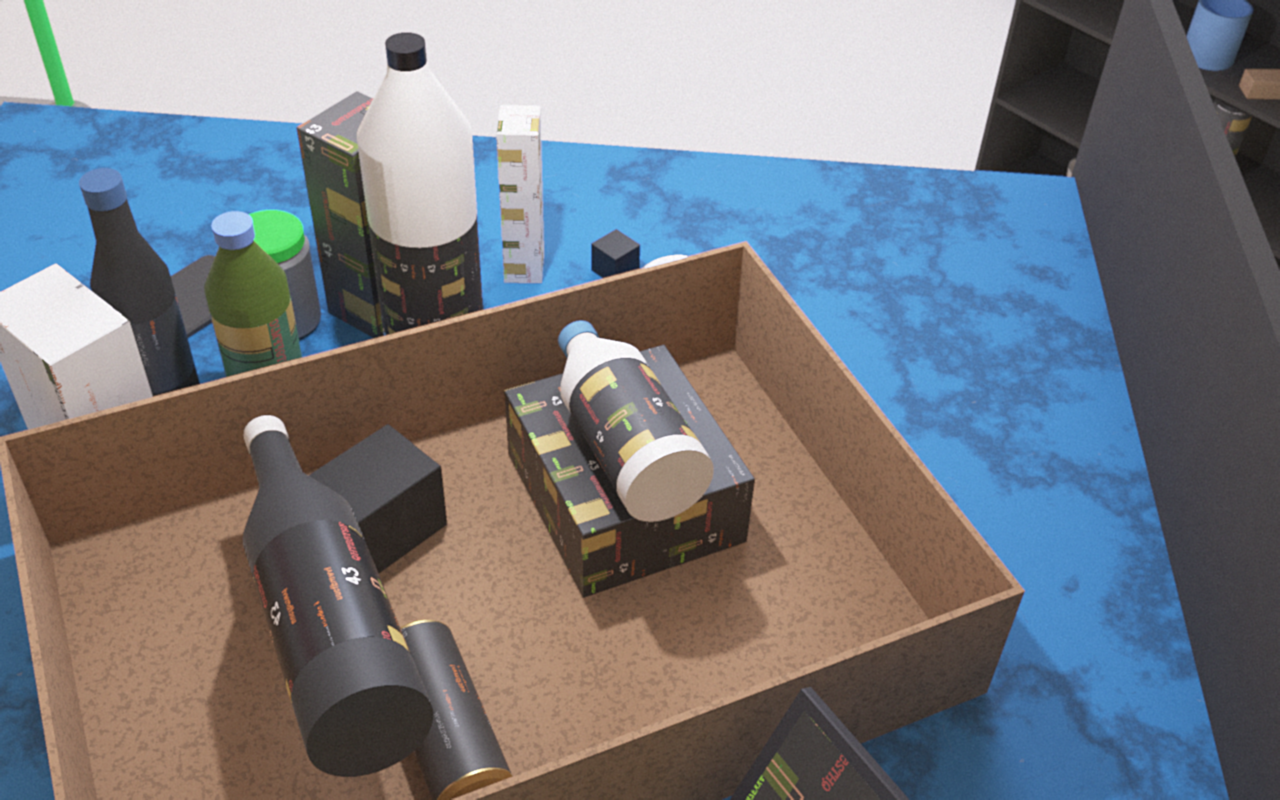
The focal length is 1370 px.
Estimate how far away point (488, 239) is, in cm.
134.1
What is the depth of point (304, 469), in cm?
111.2
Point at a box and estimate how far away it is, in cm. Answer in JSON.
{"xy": [521, 193], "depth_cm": 122.2}
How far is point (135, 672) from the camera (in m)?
0.97
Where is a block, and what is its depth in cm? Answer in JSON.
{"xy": [614, 254], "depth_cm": 127.8}
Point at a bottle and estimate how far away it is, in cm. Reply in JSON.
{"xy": [137, 284], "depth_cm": 104.9}
